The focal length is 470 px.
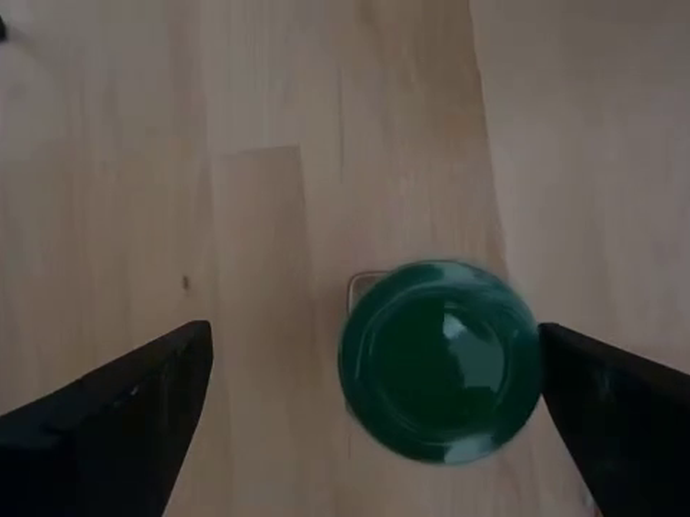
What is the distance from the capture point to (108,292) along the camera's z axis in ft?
0.696

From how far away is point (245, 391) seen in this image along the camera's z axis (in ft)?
0.673

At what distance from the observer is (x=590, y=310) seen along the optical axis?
7.97 inches

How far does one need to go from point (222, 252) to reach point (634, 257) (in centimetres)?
18.2

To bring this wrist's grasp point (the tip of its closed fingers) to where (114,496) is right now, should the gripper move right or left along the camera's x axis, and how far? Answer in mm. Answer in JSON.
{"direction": "left", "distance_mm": 41}

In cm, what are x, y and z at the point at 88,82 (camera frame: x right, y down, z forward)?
(-12.5, -8.6, 22.3)

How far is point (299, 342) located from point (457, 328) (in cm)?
12.1

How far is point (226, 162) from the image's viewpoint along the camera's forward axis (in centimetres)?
21.5

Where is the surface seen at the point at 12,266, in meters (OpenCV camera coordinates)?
(-0.158, 0.004, 0.216)

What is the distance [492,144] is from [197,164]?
13.5cm

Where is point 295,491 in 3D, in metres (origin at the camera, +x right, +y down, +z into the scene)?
(-0.022, 0.102, 0.200)

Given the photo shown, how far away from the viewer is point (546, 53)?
214mm

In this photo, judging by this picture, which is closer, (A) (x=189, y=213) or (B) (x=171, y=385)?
(B) (x=171, y=385)

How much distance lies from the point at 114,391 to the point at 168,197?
0.528ft

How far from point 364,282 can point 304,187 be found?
2.01 inches

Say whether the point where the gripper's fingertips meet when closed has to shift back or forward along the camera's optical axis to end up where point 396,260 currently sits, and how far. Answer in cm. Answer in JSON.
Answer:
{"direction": "forward", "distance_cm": 9.8}

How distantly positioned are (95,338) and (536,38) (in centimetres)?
24.5

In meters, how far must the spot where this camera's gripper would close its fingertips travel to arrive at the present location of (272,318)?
0.106

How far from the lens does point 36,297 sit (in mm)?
213

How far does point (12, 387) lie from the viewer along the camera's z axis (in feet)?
0.689

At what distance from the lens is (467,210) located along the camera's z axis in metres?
0.209

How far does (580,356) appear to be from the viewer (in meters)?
0.089

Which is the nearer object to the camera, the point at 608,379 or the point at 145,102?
the point at 608,379

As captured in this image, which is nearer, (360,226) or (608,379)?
(608,379)

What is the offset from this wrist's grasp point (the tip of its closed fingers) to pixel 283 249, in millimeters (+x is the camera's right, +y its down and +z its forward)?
(-35, -25, 101)
